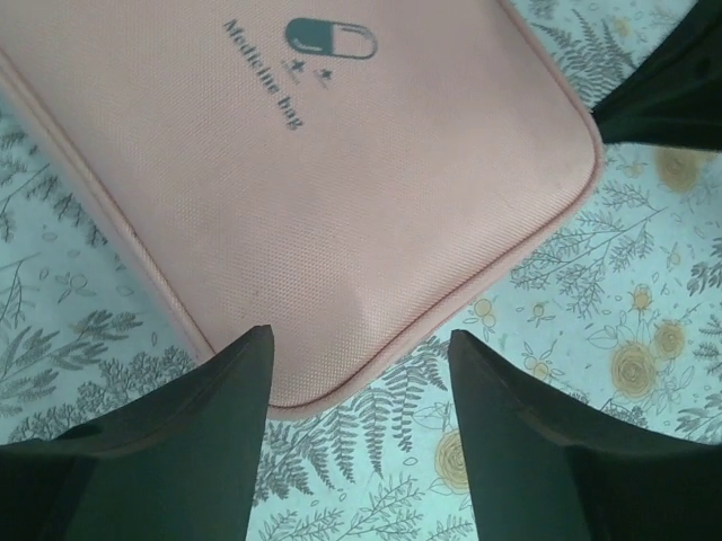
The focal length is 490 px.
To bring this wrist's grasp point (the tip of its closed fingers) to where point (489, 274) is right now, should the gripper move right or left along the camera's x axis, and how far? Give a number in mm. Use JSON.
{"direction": "right", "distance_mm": 57}

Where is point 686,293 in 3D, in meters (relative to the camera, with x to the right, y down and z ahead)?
(0.254, 0.018, 0.369)

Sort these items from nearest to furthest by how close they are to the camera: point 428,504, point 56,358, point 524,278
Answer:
point 56,358 → point 428,504 → point 524,278

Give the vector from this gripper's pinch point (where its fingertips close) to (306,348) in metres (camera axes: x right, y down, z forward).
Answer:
(-0.022, 0.010, 0.042)

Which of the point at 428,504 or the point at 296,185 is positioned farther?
the point at 428,504

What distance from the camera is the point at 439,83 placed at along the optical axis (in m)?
0.22

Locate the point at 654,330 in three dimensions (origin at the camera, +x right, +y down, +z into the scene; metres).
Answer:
(0.221, 0.045, 0.357)

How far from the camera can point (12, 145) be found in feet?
0.89

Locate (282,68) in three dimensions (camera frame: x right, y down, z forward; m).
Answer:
(-0.032, -0.084, 0.202)

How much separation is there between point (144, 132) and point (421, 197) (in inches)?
4.47

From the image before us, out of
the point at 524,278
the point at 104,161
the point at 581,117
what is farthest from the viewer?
the point at 524,278

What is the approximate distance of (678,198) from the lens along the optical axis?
14.99 inches

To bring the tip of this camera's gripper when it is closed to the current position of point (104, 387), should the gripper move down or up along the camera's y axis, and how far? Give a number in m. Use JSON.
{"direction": "down", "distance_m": 0.043}

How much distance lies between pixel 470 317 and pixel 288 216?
17.3cm

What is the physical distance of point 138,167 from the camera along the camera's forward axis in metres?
0.19

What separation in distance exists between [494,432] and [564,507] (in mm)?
34

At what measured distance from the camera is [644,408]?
0.34m

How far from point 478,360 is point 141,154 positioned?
149 mm

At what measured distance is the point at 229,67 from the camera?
197 millimetres

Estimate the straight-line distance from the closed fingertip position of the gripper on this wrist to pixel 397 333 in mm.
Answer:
54

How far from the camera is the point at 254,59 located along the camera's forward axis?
0.655ft

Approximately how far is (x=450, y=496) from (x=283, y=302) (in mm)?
191

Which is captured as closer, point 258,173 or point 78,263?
point 258,173

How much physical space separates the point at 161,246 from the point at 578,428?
0.16m

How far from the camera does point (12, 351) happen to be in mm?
256

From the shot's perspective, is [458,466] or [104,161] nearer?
[104,161]

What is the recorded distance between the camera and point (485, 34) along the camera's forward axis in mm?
231
